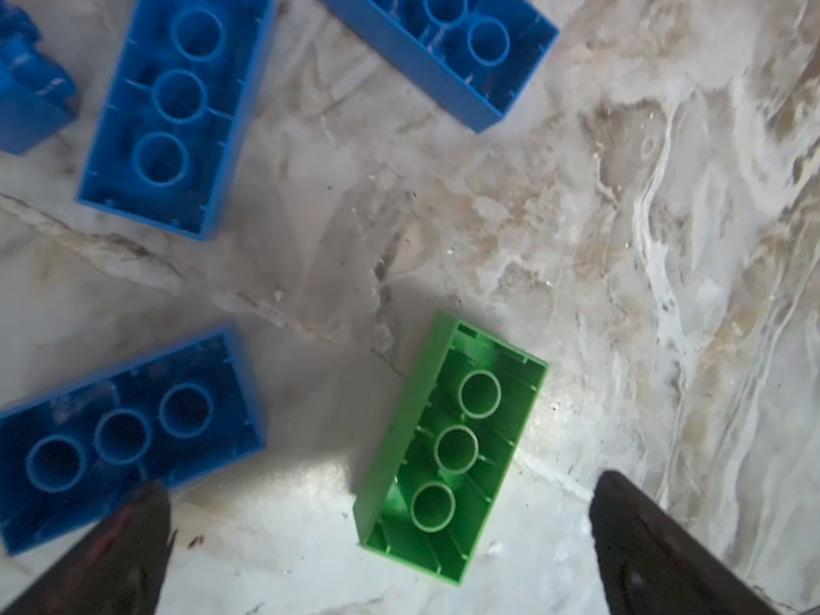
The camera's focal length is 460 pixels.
<question>Suppose the gripper extends 0.04 metres forward. Do the fingertips end up short of the point level with the long blue lego at (163,156)? Write 1 for yes and 0 for no.</question>
<answer>1</answer>
<question>Name the horizontal side of the gripper, as seen in the picture, where the long blue lego at (163,156) is.</question>
<answer>left</answer>
<question>For the gripper to reach the long blue lego at (163,156), is the correct image-space direction down or up?</question>
<answer>up</answer>
